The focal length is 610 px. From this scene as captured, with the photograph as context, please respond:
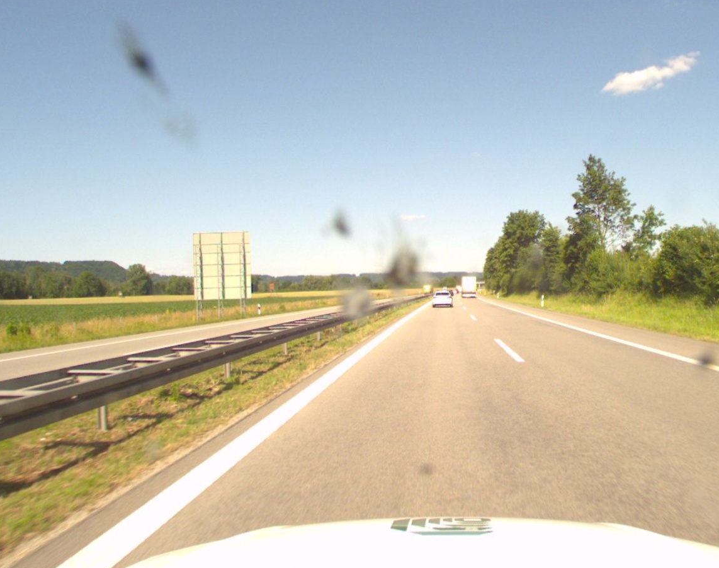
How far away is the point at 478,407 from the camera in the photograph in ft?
25.4

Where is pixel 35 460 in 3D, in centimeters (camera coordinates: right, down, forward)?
(-294, 161, 606)

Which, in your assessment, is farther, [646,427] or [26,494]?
[646,427]

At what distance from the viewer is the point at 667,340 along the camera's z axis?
55.3ft

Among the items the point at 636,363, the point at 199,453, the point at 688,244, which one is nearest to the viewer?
the point at 199,453

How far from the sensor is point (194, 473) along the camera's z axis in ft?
17.5

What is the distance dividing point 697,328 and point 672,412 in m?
15.3

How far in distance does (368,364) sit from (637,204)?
149 feet

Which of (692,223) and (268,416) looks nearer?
(268,416)

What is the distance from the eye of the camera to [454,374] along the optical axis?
1088 centimetres

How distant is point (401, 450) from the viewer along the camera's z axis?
5814mm

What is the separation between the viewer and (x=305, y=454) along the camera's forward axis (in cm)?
578

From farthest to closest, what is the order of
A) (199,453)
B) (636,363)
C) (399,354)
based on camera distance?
(399,354), (636,363), (199,453)

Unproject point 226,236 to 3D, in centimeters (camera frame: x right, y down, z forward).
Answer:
(-1116, -411, 5519)

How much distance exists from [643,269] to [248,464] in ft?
118

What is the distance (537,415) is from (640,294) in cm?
3174

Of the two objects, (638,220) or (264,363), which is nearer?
(264,363)

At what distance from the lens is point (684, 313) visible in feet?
86.6

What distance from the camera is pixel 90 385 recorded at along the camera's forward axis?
244 inches

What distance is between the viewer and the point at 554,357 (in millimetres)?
13090

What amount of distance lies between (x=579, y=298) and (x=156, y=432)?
4843 centimetres

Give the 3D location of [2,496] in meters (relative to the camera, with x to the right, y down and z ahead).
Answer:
(-2.62, 1.57, 4.93)

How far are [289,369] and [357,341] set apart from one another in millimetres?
6318
